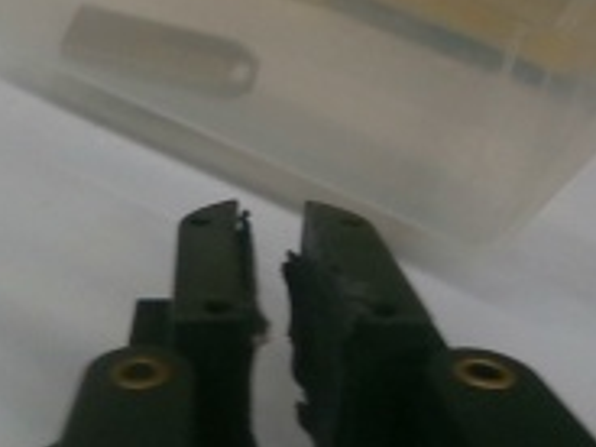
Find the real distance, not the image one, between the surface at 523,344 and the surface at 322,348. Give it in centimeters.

7.8 centimeters

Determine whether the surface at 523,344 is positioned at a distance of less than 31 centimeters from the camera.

Yes

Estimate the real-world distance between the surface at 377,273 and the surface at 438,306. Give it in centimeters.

6.8 centimeters

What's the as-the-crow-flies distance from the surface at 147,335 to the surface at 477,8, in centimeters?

12.9 centimeters

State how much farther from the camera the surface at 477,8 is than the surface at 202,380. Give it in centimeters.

10.3 centimeters

